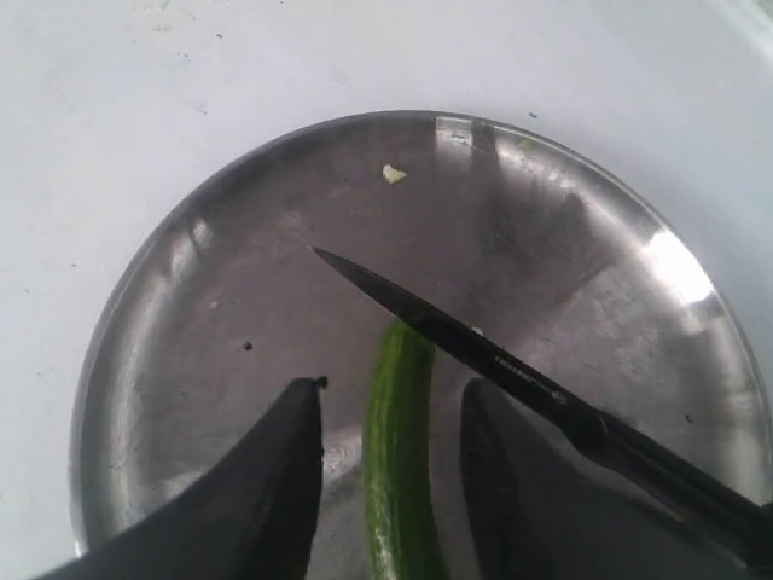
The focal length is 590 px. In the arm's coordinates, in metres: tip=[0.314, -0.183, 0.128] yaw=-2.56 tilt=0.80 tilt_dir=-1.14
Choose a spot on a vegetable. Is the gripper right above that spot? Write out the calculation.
Vegetable: pixel (399, 473)
Going straight down, the gripper lands at: (343, 474)
Error right in the image ≈ 0.018 m
Error up in the image ≈ -0.001 m
Image right, in the arm's axes = (cos(yaw), sin(yaw)) = (cos(-2.56), sin(-2.56)) = (-0.836, -0.549)
Image up, in the arm's axes = (-sin(yaw), cos(yaw)) = (0.549, -0.836)
Move = error right × image right + error up × image up = 0.018 × (-0.836, -0.549) + (-0.001) × (0.549, -0.836) = (-0.016, -0.009) m
Target = tip + move = (0.314, -0.183) + (-0.016, -0.009) = (0.298, -0.192) m
Length of the move = √((-0.016)² + (-0.009)²) = 0.018 m
Lined up (within 0.02 m)? 0.018 < 0.02, so yes
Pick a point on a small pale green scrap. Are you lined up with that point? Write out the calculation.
Small pale green scrap: pixel (393, 175)
Going straight down, the gripper lands at: (343, 474)
Error right in the image ≈ 0.020 m
Error up in the image ≈ 0.130 m
Image right, in the arm's axes = (cos(yaw), sin(yaw)) = (cos(-2.56), sin(-2.56)) = (-0.836, -0.549)
Image up, in the arm's axes = (-sin(yaw), cos(yaw)) = (0.549, -0.836)
Move = error right × image right + error up × image up = 0.020 × (-0.836, -0.549) + 0.130 × (0.549, -0.836) = (0.055, -0.120) m
Target = tip + move = (0.314, -0.183) + (0.055, -0.120) = (0.369, -0.303) m
Length of the move = √(0.055² + (-0.120)²) = 0.132 m
Lined up (within 0.02 m)? 0.132 ≥ 0.02, so no
